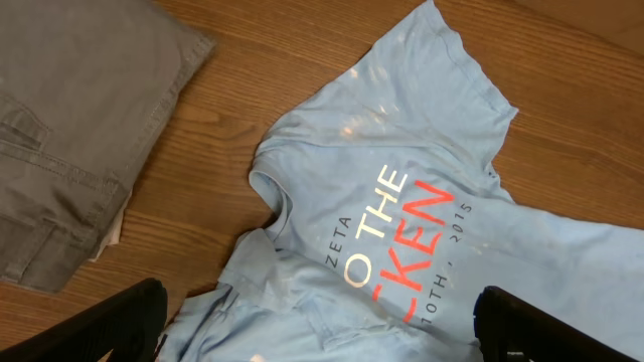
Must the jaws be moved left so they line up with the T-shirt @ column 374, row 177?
No.

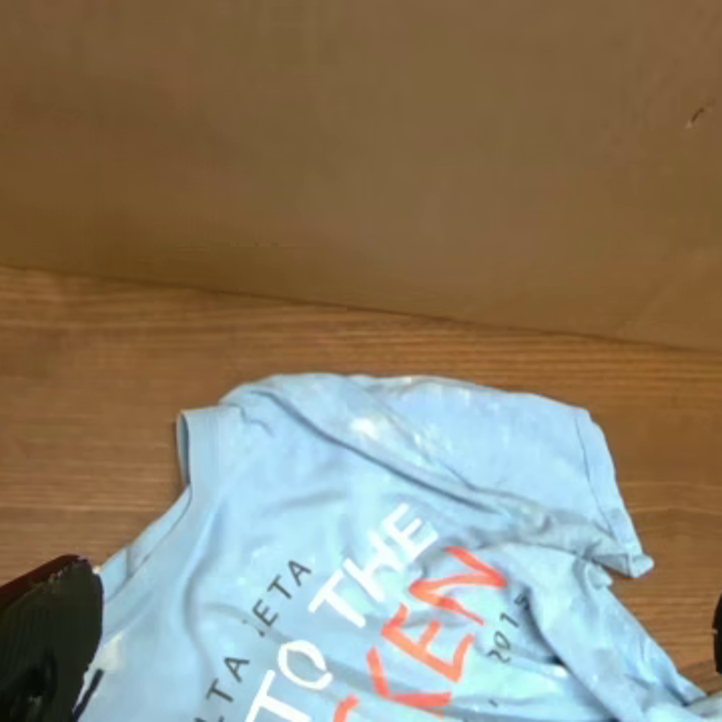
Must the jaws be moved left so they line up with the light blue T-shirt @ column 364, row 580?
Yes.

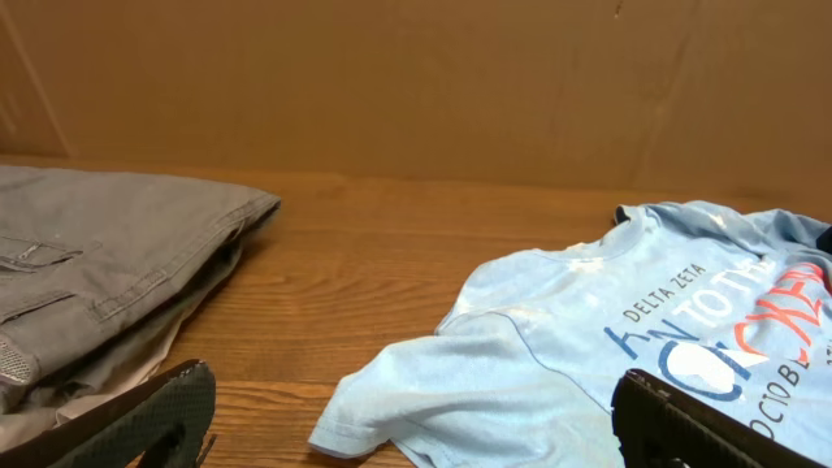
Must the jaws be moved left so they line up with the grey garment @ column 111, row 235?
Yes.

